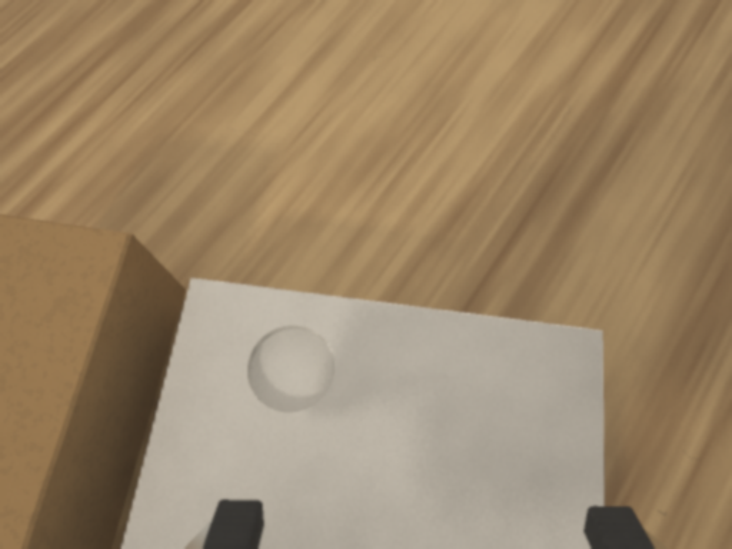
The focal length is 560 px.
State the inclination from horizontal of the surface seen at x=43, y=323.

0 degrees

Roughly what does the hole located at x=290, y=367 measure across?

2.3 cm

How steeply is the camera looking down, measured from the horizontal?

70 degrees

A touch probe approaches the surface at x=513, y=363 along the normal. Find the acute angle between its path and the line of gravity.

0 degrees

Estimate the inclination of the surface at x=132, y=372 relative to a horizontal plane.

90 degrees

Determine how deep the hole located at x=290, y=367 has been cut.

0.4 cm

